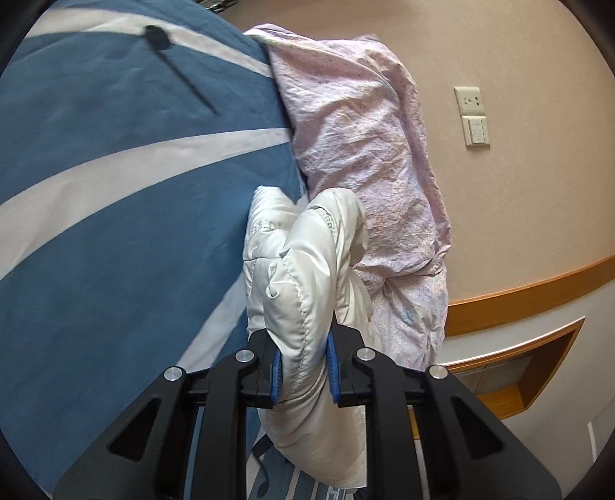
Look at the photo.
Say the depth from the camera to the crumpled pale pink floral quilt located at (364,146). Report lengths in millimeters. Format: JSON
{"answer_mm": 413}
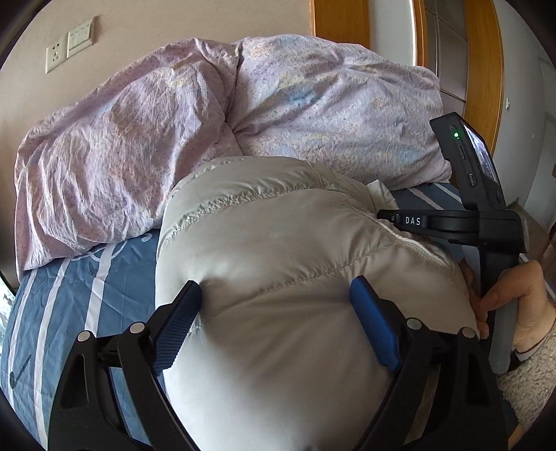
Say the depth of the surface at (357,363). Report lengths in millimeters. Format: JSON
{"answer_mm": 79}
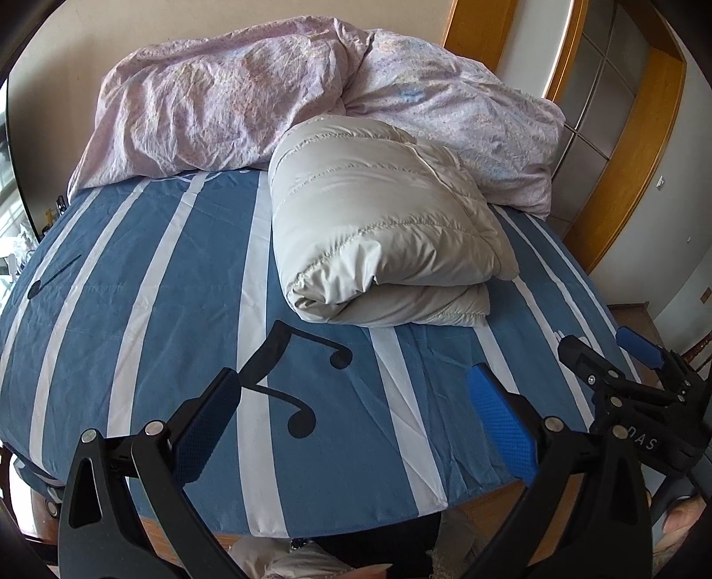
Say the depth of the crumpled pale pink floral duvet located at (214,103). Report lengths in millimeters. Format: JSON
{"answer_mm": 359}
